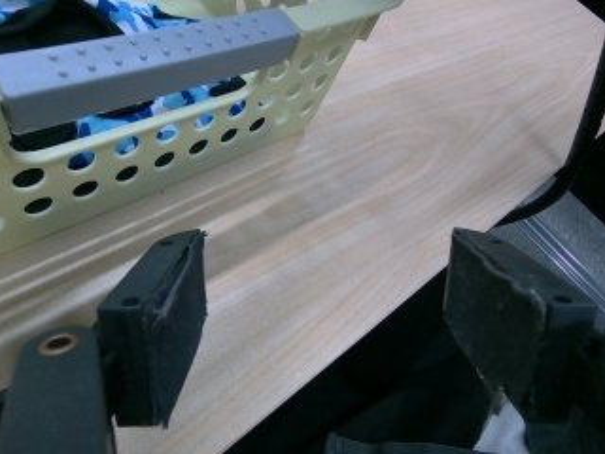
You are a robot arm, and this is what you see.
In terms of distance to the camera, between the light wooden table at pixel x=386, y=171 and the grey studded handle at pixel x=144, y=61 the larger belongs to the light wooden table.
The surface at x=195, y=67 and the grey studded handle at pixel x=144, y=61 sit about 14 millimetres from each other.
Measured from the camera, the closer of the surface at x=460, y=379 and the surface at x=303, y=82 is the surface at x=303, y=82.
The distance from the camera to the surface at x=231, y=288 is 159 millimetres.
Of the surface at x=6, y=89 and the surface at x=564, y=239, the one nearer the lens is the surface at x=6, y=89.
Of the two, the surface at x=195, y=67 and the surface at x=587, y=279, the one nearest the camera is the surface at x=195, y=67.
A straight line from the light wooden table at pixel x=386, y=171 to the surface at x=460, y=379 would be 151 millimetres long.
Going straight from the surface at x=587, y=279 to the surface at x=6, y=89 covers 1308 millimetres.
